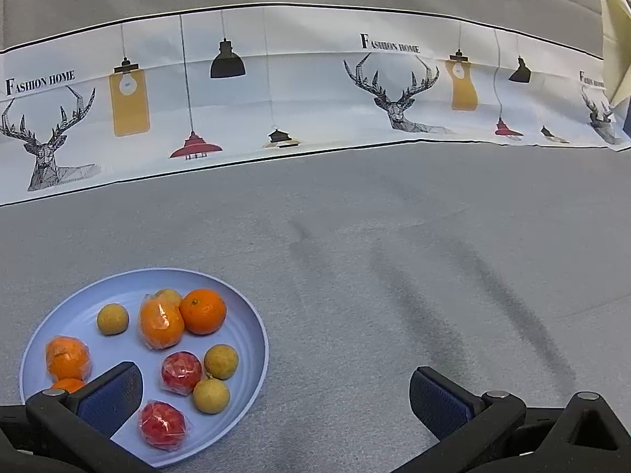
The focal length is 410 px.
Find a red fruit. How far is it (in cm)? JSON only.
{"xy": [181, 369], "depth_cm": 28.4}
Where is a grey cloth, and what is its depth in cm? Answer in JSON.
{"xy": [544, 275], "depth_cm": 37.7}
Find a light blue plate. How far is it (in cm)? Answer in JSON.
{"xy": [74, 318], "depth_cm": 33.7}
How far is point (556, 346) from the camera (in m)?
0.303
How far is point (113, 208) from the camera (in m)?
0.501
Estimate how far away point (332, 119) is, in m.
0.675
